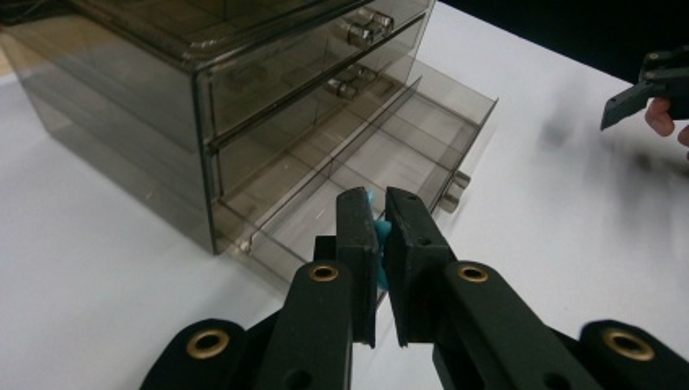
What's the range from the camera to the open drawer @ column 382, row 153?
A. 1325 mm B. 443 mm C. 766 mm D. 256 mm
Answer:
D. 256 mm
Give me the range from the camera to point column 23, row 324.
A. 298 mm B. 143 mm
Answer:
B. 143 mm
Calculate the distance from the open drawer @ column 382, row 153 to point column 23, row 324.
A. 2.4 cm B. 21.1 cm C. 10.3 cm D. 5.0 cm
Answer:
B. 21.1 cm
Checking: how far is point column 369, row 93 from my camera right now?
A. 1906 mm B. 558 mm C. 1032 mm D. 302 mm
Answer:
D. 302 mm
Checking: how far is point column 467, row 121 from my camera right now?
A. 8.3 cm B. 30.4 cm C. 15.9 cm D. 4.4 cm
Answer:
B. 30.4 cm
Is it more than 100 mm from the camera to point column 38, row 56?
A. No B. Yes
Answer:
B. Yes
